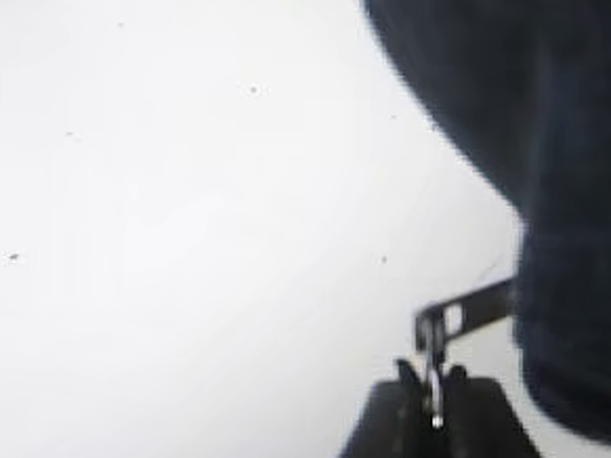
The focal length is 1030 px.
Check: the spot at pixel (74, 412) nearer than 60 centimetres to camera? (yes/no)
yes
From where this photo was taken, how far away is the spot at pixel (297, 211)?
27.7 centimetres
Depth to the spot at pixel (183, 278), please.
28.1 centimetres
